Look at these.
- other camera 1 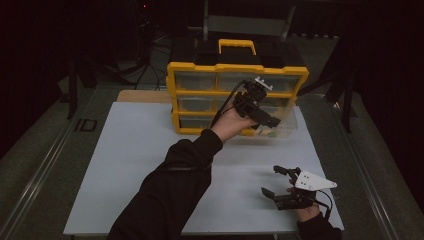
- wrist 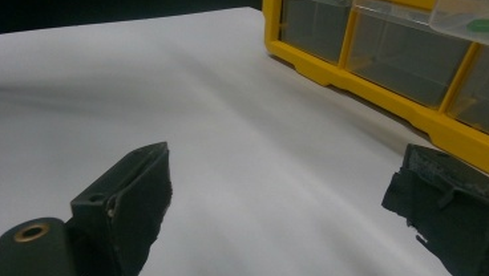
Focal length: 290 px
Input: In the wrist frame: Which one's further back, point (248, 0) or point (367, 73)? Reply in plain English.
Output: Measured from the camera, the farther of point (248, 0) and point (367, 73) is point (248, 0).
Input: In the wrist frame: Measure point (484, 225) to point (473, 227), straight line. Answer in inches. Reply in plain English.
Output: The distance from point (484, 225) to point (473, 227) is 0.1 inches.
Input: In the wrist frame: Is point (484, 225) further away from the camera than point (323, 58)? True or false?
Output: False.
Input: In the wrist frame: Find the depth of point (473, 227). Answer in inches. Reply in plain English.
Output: Point (473, 227) is at a depth of 2.4 inches.
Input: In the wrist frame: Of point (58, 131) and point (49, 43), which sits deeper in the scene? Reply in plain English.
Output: Depth comparison of point (58, 131) and point (49, 43): the farther is point (49, 43).
